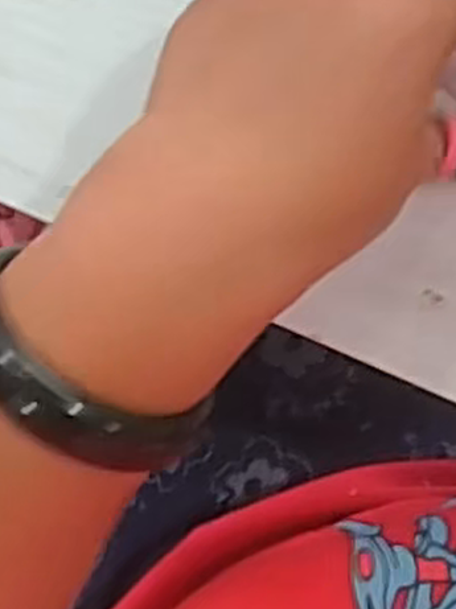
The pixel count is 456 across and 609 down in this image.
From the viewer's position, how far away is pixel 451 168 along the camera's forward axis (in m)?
0.287

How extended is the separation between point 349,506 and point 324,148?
21.0cm

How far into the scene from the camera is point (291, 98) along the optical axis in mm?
230

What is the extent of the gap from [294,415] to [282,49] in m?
0.268

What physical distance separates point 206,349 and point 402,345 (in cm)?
9.8

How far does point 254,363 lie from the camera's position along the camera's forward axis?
1.550 feet

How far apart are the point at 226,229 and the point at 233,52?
46 millimetres

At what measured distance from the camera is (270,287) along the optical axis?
0.235 meters

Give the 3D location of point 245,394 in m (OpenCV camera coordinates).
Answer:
(0.008, 0.042, 0.470)

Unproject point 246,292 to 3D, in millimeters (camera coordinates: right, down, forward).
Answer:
(5, -3, 233)

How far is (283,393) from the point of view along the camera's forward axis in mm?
473

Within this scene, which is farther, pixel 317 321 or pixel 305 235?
pixel 317 321

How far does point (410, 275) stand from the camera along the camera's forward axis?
1.016 feet

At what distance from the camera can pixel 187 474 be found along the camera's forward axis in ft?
1.545

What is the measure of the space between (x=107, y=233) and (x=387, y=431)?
0.949 ft

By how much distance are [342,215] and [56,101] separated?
13.2cm

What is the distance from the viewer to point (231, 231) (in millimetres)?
226

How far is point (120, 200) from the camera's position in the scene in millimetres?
223

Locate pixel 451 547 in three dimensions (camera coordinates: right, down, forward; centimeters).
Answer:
(7.8, 8.3, 34.5)
